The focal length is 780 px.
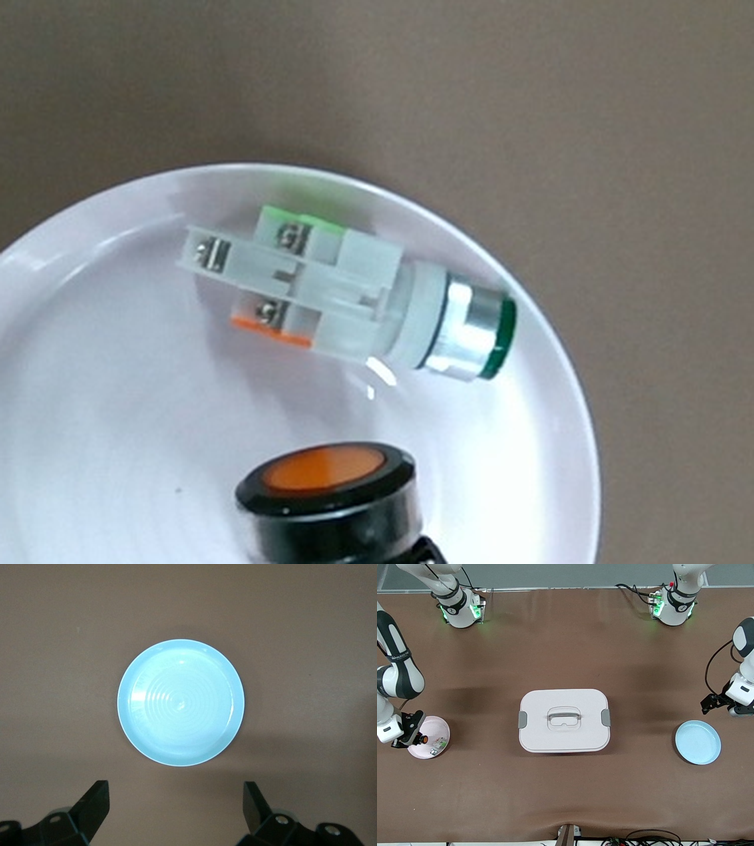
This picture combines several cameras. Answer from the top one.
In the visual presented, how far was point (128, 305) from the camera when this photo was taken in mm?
205

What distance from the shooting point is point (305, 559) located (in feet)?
0.451

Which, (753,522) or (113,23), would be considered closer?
(113,23)

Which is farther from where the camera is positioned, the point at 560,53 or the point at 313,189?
the point at 560,53

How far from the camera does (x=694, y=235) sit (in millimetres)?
227

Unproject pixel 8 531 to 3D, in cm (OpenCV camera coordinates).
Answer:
(-9.8, 6.7, 20.6)

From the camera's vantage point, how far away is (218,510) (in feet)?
0.695

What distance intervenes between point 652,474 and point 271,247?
0.134m

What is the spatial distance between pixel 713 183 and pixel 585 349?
62mm

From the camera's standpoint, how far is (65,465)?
0.680 ft

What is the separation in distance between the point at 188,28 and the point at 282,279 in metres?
0.078

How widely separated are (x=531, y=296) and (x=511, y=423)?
37 millimetres

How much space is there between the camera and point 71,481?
8.18 inches

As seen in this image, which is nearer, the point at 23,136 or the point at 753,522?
the point at 23,136

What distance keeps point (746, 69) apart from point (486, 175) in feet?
0.276

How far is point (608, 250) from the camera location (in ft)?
0.735

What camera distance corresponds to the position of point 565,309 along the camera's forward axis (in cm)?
22.3

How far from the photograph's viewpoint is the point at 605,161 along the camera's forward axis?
22.3 centimetres

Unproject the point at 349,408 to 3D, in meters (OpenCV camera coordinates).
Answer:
(-0.008, 0.035, 0.215)

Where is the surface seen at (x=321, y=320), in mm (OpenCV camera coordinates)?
(-13, 9, 179)

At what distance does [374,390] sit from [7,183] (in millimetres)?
111
